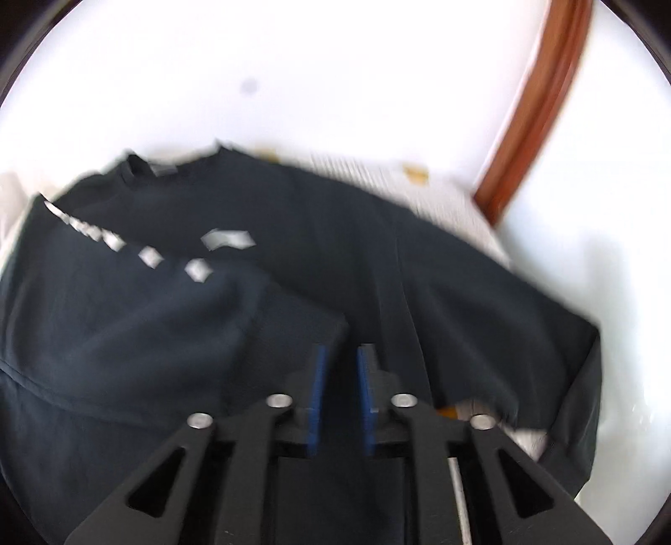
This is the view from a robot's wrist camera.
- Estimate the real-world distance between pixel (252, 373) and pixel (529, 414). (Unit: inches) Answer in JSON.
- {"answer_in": 8.4}
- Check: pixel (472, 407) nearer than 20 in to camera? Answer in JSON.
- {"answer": true}
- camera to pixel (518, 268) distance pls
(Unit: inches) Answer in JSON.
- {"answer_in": 15.9}
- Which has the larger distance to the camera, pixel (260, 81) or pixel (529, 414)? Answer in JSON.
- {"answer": "pixel (260, 81)"}
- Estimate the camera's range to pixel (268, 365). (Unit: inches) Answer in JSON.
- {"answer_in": 5.3}
